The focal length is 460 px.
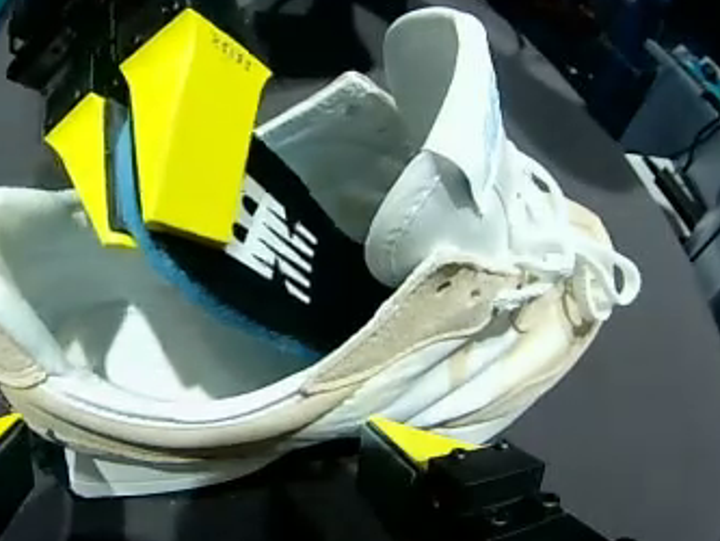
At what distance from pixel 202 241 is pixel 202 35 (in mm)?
41

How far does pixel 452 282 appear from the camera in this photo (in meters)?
0.10

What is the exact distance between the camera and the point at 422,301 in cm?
9.8

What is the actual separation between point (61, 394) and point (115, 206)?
4.5 cm

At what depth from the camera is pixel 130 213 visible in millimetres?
78

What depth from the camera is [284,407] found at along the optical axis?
0.340 feet

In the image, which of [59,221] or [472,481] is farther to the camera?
[59,221]

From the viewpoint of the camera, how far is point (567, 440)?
21.5cm

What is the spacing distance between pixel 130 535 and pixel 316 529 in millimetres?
74

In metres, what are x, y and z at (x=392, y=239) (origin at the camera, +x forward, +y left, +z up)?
(0.092, -0.007, 0.006)

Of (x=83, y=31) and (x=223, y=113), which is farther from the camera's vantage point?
(x=83, y=31)

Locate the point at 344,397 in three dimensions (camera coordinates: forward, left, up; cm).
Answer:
(11.0, 0.3, -3.1)

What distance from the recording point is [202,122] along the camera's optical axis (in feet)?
0.26

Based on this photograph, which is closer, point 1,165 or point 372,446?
point 372,446

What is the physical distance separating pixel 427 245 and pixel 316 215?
0.05 meters

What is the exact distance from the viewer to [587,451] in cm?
21.4

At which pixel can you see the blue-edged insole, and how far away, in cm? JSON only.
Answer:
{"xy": [264, 252], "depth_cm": 10.4}

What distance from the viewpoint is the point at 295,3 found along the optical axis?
0.40m
